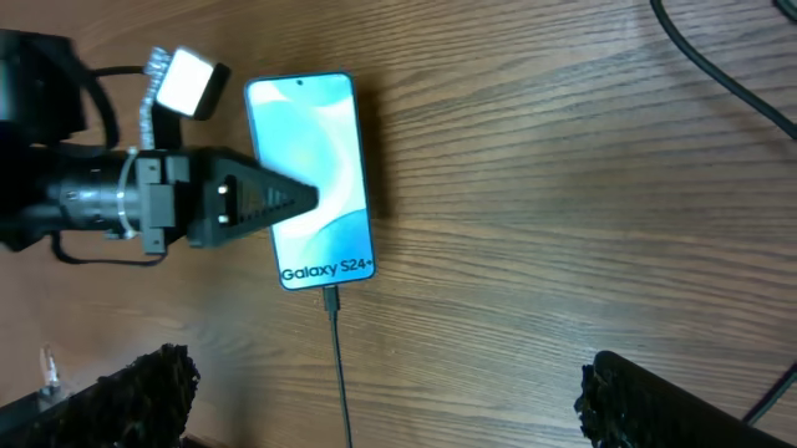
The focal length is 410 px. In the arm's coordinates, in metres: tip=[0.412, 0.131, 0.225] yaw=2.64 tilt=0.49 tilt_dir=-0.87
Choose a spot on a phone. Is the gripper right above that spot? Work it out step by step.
Phone: at (316, 137)
Spot straight below the gripper: (537, 198)
Gap right in the picture ≈ -0.145 m
Gap up in the picture ≈ 0.042 m
Picture right, in the arm's axes = (cos(yaw), sin(yaw)) = (cos(2.64), sin(2.64)) = (-0.877, 0.481)
Picture up, in the arm's axes = (-sin(yaw), cos(yaw)) = (-0.481, -0.877)
Move = gap right × picture right + gap up × picture up = -0.145 × (-0.877, 0.481) + 0.042 × (-0.481, -0.877) = (0.107, -0.107) m
Target = tip + move = (0.412, 0.131) + (0.107, -0.107) = (0.519, 0.024) m
Length of the move = √(0.107² + (-0.107)²) = 0.151 m
Lined up (within 0.02 m)? 0.151 ≥ 0.02, so no
